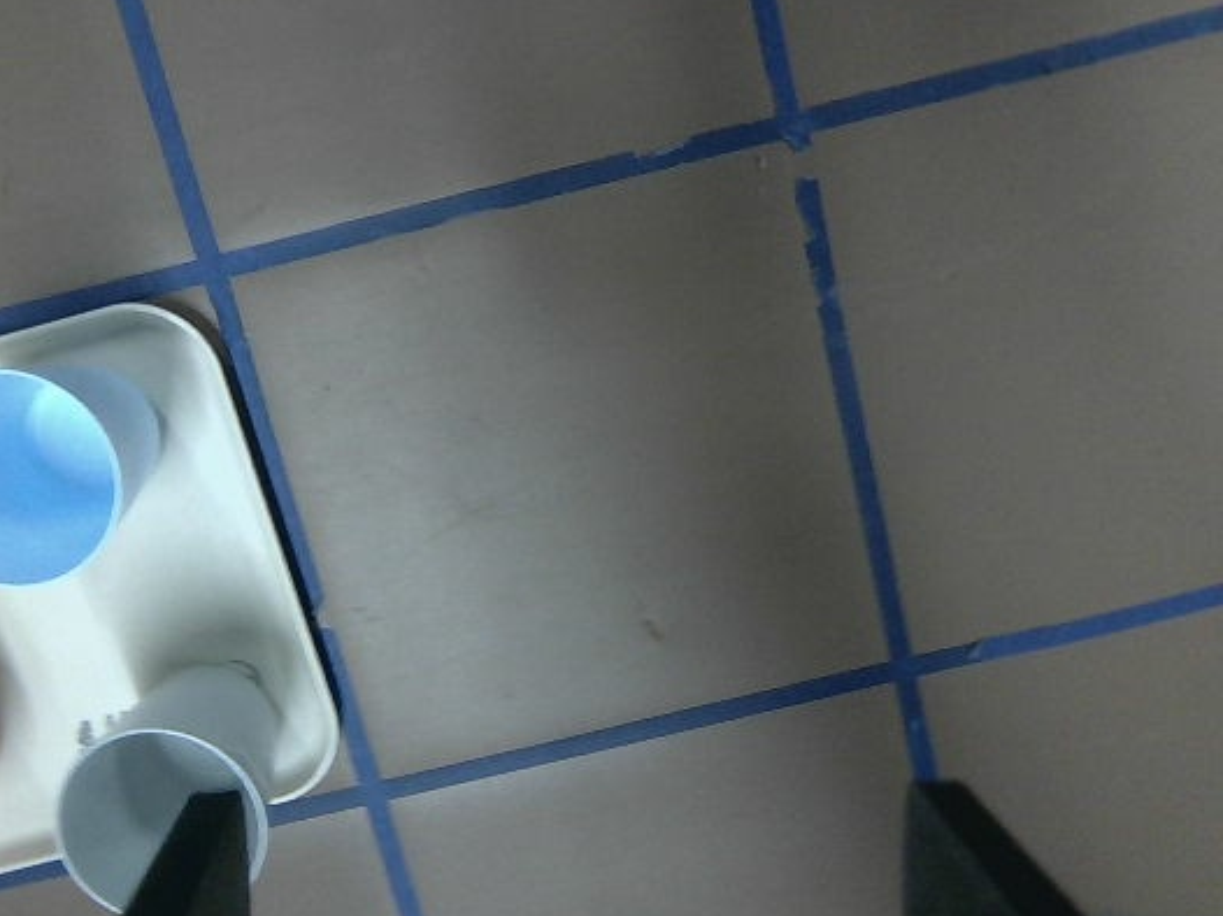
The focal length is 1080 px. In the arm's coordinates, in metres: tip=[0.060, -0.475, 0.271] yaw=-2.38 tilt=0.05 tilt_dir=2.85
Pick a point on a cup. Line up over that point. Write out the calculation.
Cup: pixel (22, 466)
Where the gripper would land: (504, 460)
Error right in the image ≈ -0.185 m
Error up in the image ≈ 0.008 m
Image right, in the arm's axes = (cos(yaw), sin(yaw)) = (cos(-2.38), sin(-2.38)) = (-0.724, -0.690)
Image up, in the arm's axes = (-sin(yaw), cos(yaw)) = (0.690, -0.724)
Move = error right × image right + error up × image up = -0.185 × (-0.724, -0.690) + 0.008 × (0.690, -0.724) = (0.139, 0.122) m
Target = tip + move = (0.060, -0.475) + (0.139, 0.122) = (0.199, -0.353) m
Length of the move = √(0.139² + 0.122²) = 0.185 m
Lined up to begin with (within 0.02 m)? 0.185 ≥ 0.02, so no
